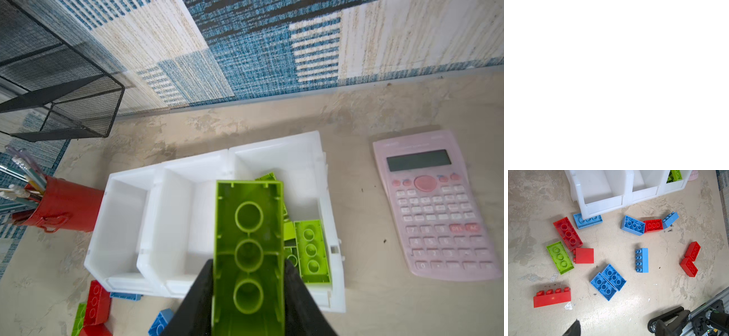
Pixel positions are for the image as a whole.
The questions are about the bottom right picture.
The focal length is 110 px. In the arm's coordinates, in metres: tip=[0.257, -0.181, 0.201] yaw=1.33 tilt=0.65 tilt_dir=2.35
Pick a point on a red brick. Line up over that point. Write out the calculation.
Red brick: at (551, 298)
Where the gripper would land: (588, 291)
Offset right in the image ≈ -0.073 m
Offset up in the image ≈ -0.001 m
Image right, in the arm's axes = (cos(yaw), sin(yaw)) = (cos(1.33), sin(1.33)) = (0.238, 0.971)
Image up, in the arm's axes = (-sin(yaw), cos(yaw)) = (-0.971, 0.238)
Move = offset right × image right + offset up × image up = -0.073 × (0.238, 0.971) + (-0.001) × (-0.971, 0.238) = (-0.016, -0.071) m
Goal = tip + move = (0.257, -0.181) + (-0.016, -0.071) = (0.241, -0.252) m
Length of the move = √((-0.016)² + (-0.071)²) = 0.073 m
Lined up before moving (within 0.02 m)? 0.073 ≥ 0.02, so no
